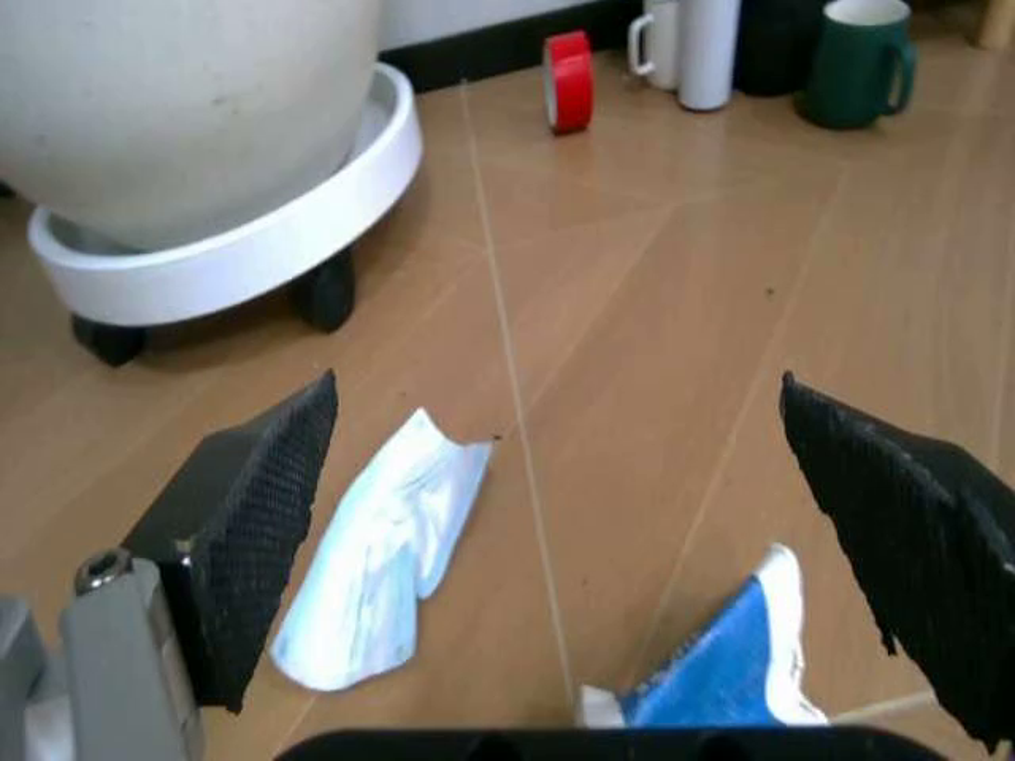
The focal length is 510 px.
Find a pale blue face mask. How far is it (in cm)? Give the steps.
Position in the image: (383, 558)
Edges: (327, 531), (438, 582)
Size in the image = sqrt((438 - 327)**2 + (582 - 531)**2) = 122 px
True size ~ 7.7 cm
Depth = focal length * true size / size in the image = 510 * 7.7 / 122 = 32.2 cm
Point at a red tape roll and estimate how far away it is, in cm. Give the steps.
Position in the image: (568, 51)
Edges: (544, 83), (592, 83)
Size in the image = 592 - 544 = 48 px
True size ~ 6.3 cm
Depth = focal length * true size / size in the image = 510 * 6.3 / 48 = 66.9 cm
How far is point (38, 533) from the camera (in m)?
0.41
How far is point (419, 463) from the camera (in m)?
0.38
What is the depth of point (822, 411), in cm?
10.8
